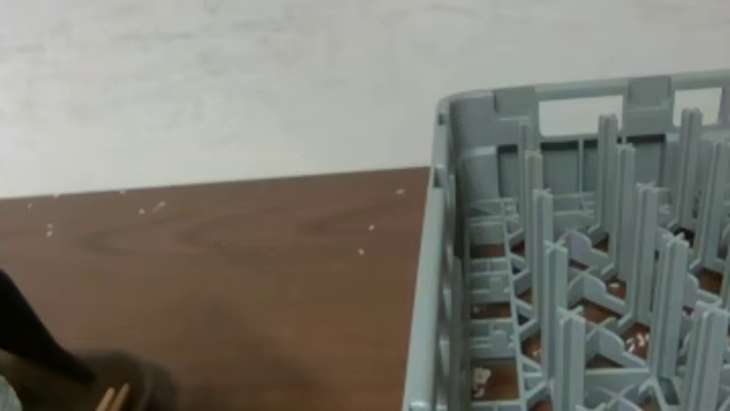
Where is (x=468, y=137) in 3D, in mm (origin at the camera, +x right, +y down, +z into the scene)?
(77, -49, 487)

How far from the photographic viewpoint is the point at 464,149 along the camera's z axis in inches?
19.13

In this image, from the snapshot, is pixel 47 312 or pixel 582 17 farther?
pixel 582 17

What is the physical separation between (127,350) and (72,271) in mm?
138

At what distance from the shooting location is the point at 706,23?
53.1 centimetres

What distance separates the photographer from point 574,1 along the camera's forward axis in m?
0.54

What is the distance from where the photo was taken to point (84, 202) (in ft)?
2.16

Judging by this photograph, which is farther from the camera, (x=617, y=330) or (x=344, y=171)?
(x=344, y=171)

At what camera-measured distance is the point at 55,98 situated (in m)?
0.65

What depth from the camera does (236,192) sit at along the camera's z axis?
62.6 centimetres

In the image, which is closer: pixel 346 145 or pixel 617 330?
pixel 617 330

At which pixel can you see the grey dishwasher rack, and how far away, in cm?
(480, 123), 48.5 cm

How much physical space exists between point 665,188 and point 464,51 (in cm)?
20.6

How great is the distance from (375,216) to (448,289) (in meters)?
0.27

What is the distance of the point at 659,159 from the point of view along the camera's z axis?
467 mm

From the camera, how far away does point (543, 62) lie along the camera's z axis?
56.4 centimetres

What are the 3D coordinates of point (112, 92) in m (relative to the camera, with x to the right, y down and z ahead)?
(-0.228, -0.101, 0.635)

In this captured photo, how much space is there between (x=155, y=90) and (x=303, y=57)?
14.3cm
